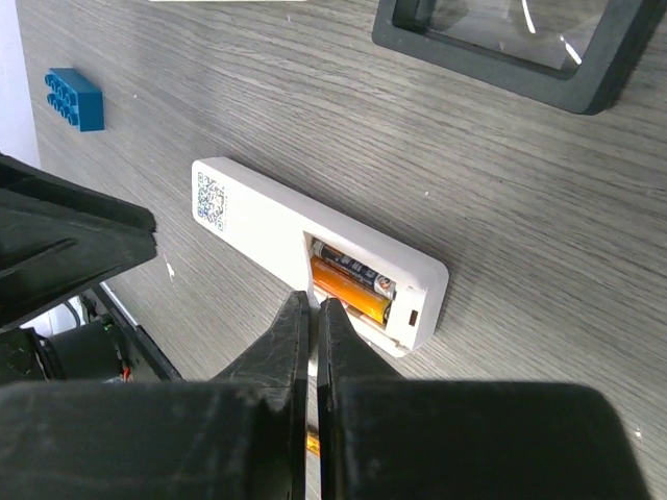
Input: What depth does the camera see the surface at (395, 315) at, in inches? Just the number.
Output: 6.5
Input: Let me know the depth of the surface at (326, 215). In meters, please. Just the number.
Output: 0.183
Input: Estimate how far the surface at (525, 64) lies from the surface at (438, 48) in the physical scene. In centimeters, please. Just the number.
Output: 2.4
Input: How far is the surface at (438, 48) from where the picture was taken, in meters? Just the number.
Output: 0.126
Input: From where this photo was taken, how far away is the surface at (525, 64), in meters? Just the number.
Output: 0.115
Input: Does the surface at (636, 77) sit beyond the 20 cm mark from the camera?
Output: no
